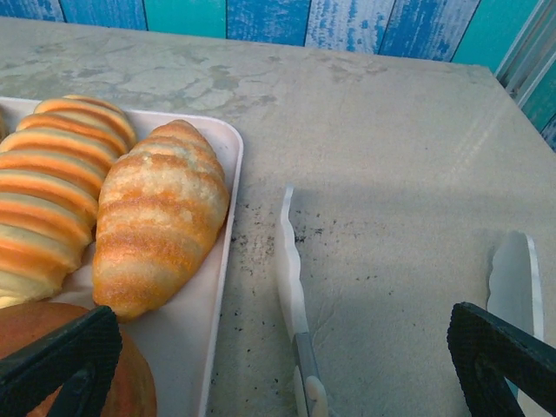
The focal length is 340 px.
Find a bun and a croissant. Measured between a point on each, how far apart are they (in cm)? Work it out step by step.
Bun: pixel (129, 386), depth ≈ 12.1 cm
Croissant: pixel (162, 216), depth ≈ 16.7 cm
Gap across the image ≈ 5.9 cm
Depth gap = 16.7 − 12.1 = 4.6 cm
Straight-line distance = √(gap across the image² + depth gap²) = √(5.9² + 4.6²) = 7.5 cm
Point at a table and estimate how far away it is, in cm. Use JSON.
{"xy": [390, 138], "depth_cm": 29.4}
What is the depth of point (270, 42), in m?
0.41
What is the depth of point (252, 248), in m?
0.21
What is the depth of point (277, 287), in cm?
19.1
